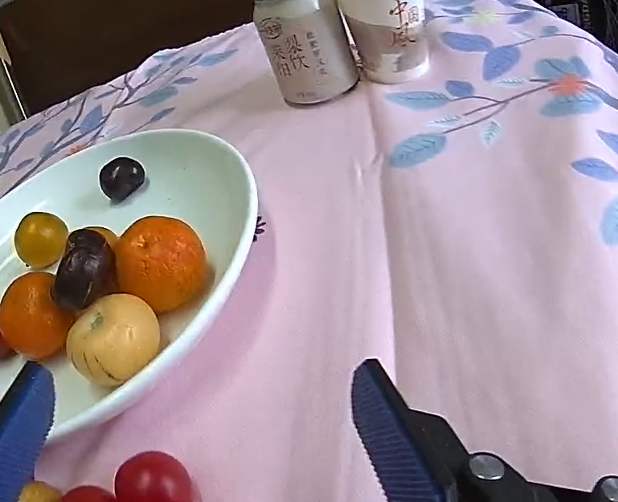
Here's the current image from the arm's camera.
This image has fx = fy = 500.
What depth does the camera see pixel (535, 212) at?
21.9 centimeters
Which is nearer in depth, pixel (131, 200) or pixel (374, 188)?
Pixel (374, 188)
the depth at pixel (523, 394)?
16.5 centimeters
